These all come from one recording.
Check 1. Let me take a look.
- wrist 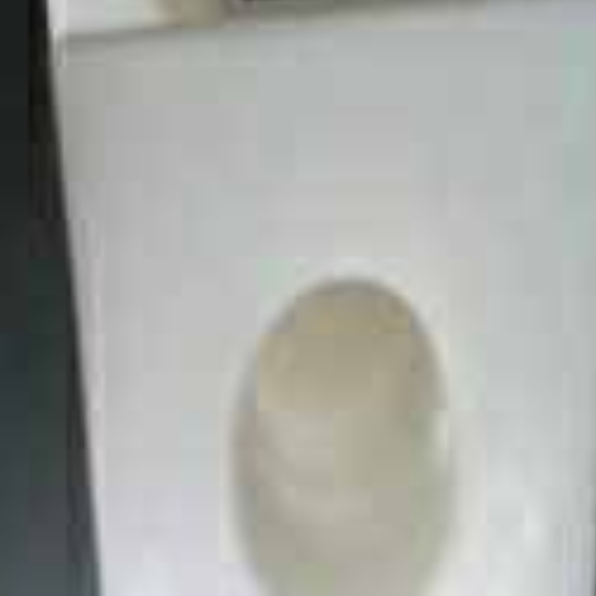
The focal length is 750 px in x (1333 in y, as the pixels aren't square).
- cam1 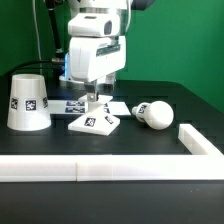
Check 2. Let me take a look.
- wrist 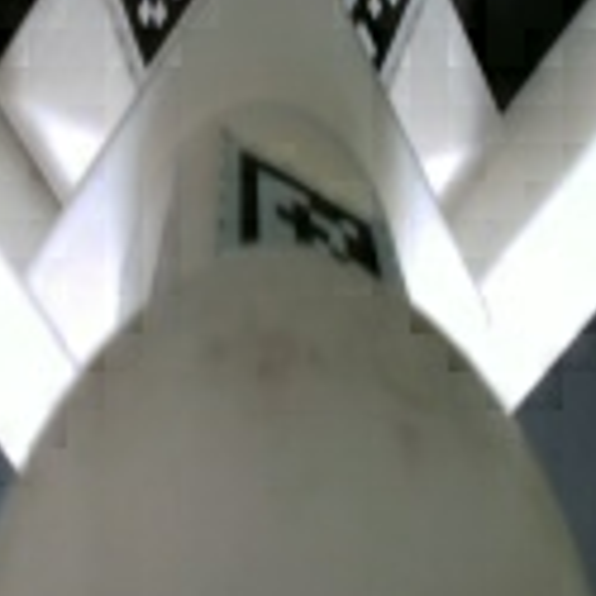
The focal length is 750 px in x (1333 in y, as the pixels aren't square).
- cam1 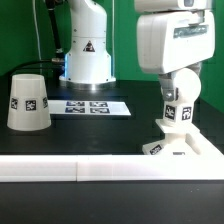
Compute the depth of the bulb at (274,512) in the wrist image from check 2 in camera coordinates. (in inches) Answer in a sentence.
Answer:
The photo places the bulb at (274,512) in the wrist image from check 2 at a depth of 2.0 inches.
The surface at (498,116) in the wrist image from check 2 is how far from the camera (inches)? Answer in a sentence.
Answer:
The depth at the surface at (498,116) in the wrist image from check 2 is 7.1 inches.
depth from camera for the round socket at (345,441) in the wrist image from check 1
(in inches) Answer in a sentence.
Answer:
The estimated depth of the round socket at (345,441) in the wrist image from check 1 from the camera is 4.2 inches.
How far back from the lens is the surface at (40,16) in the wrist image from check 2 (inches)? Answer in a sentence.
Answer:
The distance from the camera to the surface at (40,16) in the wrist image from check 2 is 6.5 inches.
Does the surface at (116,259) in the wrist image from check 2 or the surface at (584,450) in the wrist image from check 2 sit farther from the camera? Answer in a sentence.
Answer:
Given the surface at (116,259) in the wrist image from check 2 and the surface at (584,450) in the wrist image from check 2, the farther one from the lens is the surface at (584,450) in the wrist image from check 2.
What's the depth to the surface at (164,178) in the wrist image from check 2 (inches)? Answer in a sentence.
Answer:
The surface at (164,178) in the wrist image from check 2 appears at a camera distance of 4.4 inches.
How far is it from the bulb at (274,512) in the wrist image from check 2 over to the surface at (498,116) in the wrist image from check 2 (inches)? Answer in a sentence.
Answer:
distance from the bulb at (274,512) in the wrist image from check 2 to the surface at (498,116) in the wrist image from check 2 is roughly 5.6 inches
